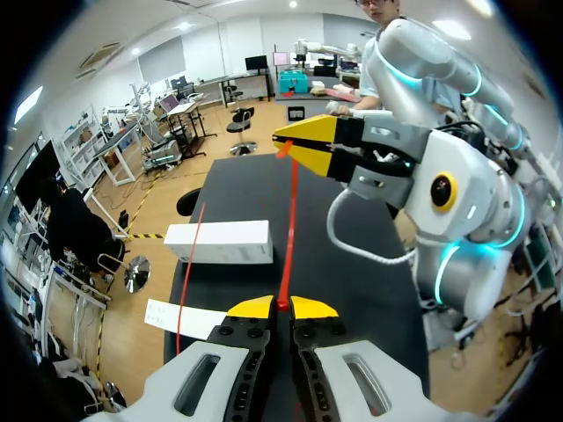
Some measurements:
I need to know if the white paper slip at <180, 317> is closer than 57 cm to the camera. Yes or no?
=> Yes.
depth from camera for point <177, 183>
Give it in centimetres.
=> 202
Point <142, 217> closer than point <333, 72>? Yes or no?
=> Yes.
Check which of point <284, 93> and point <154, 288> is farther from the camera.
=> point <284, 93>
What's the distance from my viewpoint to point <315, 282> (centimetres)?
=> 45
At what distance from the camera does point <201, 235> appear (centimetres)?
=> 42
Say how far the white paper slip at <180, 317> is from point <315, 282>. Give it in centimetres.
=> 33
